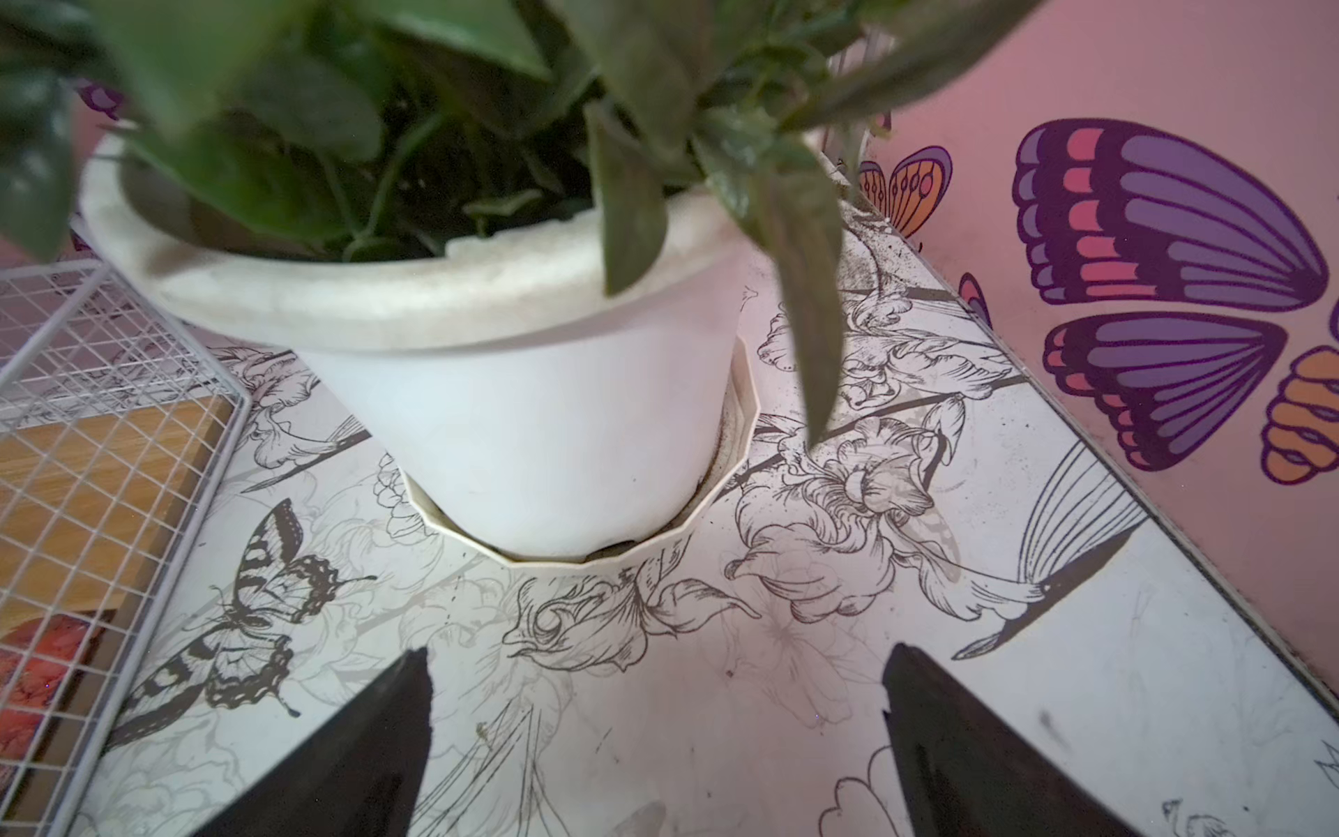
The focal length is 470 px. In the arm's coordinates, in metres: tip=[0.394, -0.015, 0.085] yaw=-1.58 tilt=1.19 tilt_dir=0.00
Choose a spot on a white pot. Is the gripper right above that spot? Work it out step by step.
White pot: at (507, 406)
Spot straight below the gripper: (665, 746)
Offset right in the picture ≈ -0.032 m
Offset up in the picture ≈ 0.041 m
Picture right, in the arm's axes = (cos(yaw), sin(yaw)) = (cos(-1.58), sin(-1.58)) = (-0.009, -1.000)
Picture up, in the arm's axes = (-sin(yaw), cos(yaw)) = (1.000, -0.009)
Move = offset right × picture right + offset up × picture up = -0.032 × (-0.009, -1.000) + 0.041 × (1.000, -0.009) = (0.041, 0.032) m
Goal = tip + move = (0.394, -0.015) + (0.041, 0.032) = (0.435, 0.017) m
Length of the move = √(0.041² + 0.032²) = 0.052 m
Lined up (within 0.02 m)? 0.052 ≥ 0.02, so no
